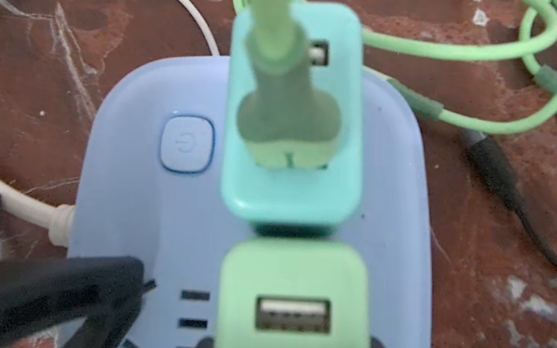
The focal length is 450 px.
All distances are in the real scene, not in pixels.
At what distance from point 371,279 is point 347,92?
5.0 cm

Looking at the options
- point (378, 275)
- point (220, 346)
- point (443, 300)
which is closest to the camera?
point (220, 346)

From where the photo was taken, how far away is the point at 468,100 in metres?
0.16

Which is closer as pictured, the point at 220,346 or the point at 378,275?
the point at 220,346

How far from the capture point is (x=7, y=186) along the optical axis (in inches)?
6.41

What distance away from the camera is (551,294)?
151 millimetres

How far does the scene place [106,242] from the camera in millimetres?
129

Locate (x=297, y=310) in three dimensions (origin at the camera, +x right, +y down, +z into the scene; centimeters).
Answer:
(0.3, 2.0, 7.9)

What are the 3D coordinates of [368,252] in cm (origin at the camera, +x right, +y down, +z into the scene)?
(2.2, 1.7, 11.6)

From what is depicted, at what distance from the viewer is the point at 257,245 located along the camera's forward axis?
0.266ft

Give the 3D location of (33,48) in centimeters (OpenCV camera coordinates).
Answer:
(-9.6, -4.7, 17.4)

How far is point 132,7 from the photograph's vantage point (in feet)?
0.57

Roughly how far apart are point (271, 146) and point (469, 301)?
10.8 cm

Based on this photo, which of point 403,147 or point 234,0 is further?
point 234,0

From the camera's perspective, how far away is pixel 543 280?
0.15 m

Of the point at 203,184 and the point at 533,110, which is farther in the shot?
the point at 533,110

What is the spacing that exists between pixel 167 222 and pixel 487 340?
10.4cm

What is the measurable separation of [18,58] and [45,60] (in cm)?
1.1

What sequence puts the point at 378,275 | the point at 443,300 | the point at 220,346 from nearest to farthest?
the point at 220,346, the point at 378,275, the point at 443,300

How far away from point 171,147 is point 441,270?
94mm

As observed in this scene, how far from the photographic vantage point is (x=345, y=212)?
0.08m

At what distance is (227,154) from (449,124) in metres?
0.10

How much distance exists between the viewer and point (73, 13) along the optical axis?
17.5 cm
